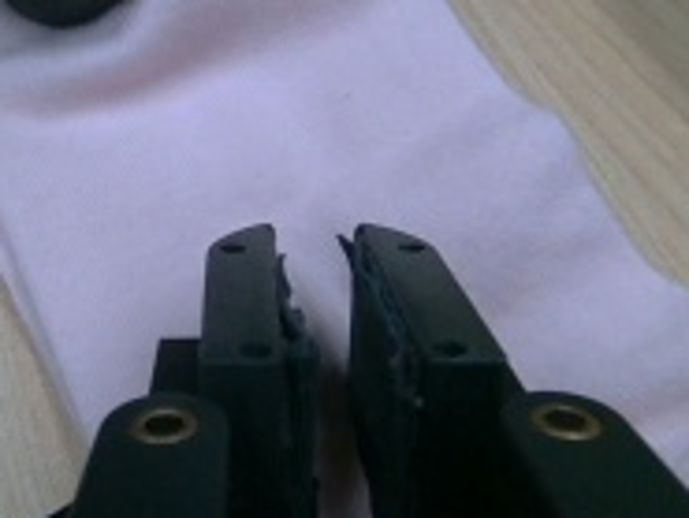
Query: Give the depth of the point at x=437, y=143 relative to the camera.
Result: 4 in
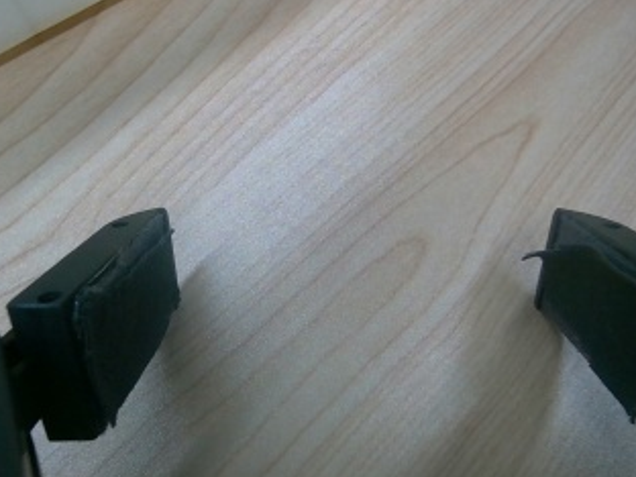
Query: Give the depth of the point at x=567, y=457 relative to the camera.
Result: 3 in
